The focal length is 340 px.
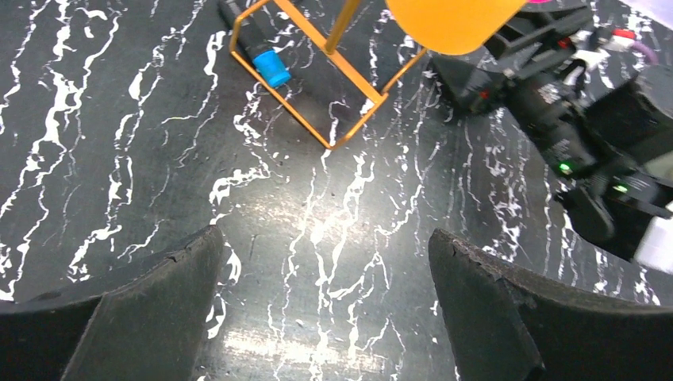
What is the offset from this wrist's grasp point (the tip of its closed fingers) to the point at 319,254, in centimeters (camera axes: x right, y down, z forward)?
(-0.9, 4.5, 20.5)

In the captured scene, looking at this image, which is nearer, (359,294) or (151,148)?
(151,148)

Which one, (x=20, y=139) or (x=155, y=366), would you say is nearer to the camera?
(x=155, y=366)

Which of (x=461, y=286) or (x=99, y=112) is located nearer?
(x=461, y=286)

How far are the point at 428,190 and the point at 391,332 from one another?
166 millimetres

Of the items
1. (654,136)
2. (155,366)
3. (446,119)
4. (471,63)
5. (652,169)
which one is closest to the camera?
(155,366)

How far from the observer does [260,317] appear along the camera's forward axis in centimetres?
32.6

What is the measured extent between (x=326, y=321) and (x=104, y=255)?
0.213 m

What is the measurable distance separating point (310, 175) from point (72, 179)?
21.5 cm

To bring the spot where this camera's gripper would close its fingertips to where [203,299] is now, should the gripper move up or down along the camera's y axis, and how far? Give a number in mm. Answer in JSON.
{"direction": "down", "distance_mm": 22}

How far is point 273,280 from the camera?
0.336 metres

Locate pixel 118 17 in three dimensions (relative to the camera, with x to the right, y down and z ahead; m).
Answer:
(-0.205, -0.170, 0.327)

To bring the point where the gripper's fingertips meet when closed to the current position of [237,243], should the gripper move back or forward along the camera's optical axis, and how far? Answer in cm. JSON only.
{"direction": "forward", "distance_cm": 18.1}

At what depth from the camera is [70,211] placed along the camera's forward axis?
29.1cm

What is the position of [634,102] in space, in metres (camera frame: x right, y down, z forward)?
(0.246, -0.074, 0.274)

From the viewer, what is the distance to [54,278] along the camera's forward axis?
0.921ft

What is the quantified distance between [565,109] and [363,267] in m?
0.256

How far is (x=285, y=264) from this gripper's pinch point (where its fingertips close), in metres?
0.204

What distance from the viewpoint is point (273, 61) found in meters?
0.354

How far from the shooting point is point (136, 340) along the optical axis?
3.26 inches

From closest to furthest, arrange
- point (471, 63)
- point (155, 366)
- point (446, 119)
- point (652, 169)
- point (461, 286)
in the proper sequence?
point (155, 366)
point (461, 286)
point (652, 169)
point (446, 119)
point (471, 63)

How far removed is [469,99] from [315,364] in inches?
13.69

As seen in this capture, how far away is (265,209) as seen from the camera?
34.4 centimetres

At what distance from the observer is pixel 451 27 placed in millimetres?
203

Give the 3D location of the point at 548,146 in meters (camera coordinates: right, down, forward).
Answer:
(0.224, -0.049, 0.348)

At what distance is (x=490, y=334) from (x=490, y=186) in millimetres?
384

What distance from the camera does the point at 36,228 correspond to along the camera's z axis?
28.2 cm
